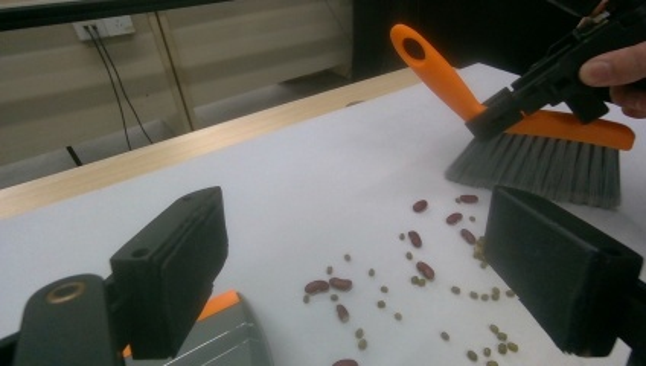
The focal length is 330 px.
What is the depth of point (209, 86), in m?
1.43
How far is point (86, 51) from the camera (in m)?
1.09
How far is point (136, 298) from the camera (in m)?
0.06
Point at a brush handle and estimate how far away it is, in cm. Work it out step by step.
Position in the image: (421, 55)
Edges: (425, 81), (445, 61)
Apparent size = √((445 − 425)² + (81 − 61)²) = 28 px
Actual size ≈ 2.1 cm
Distance = focal length × actual size / apparent size = 330 × 2.1 / 28 = 24.8 cm
